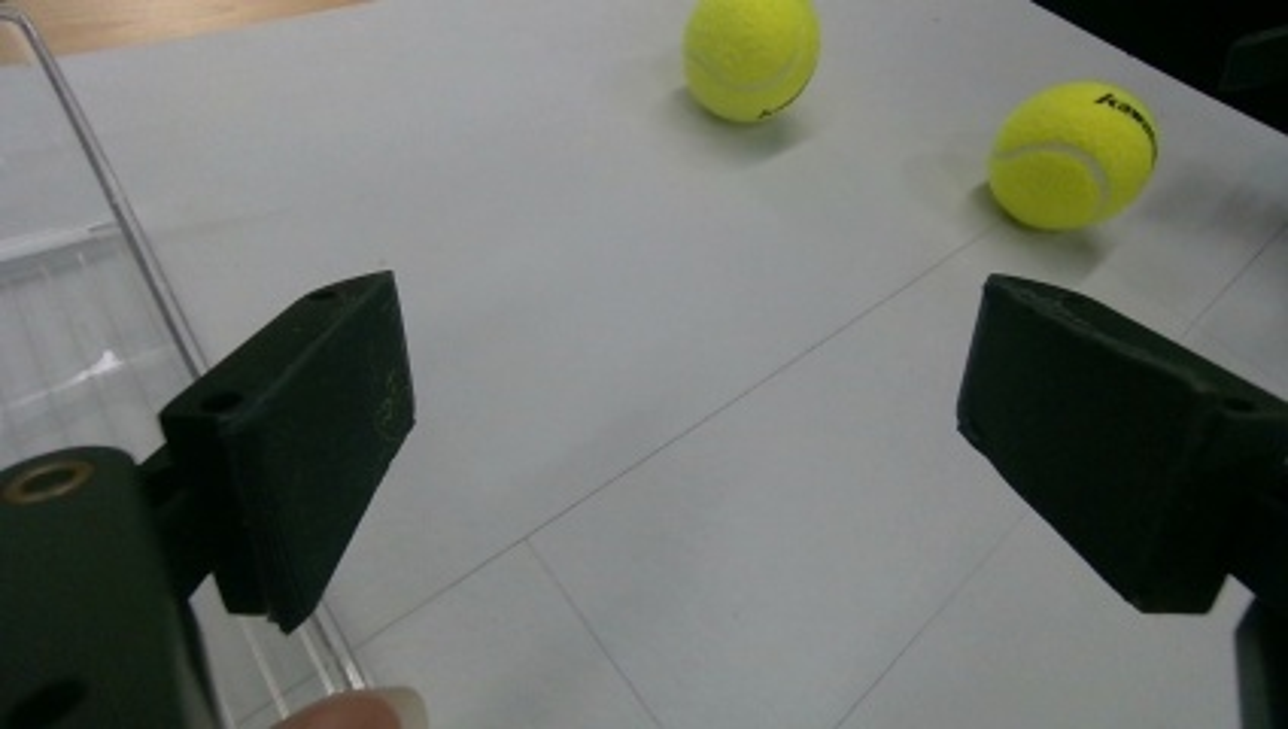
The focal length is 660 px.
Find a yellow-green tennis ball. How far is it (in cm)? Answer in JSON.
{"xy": [1076, 147], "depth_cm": 28.1}
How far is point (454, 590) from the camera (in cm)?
17.7
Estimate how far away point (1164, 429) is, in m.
0.067
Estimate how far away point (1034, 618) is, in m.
0.202
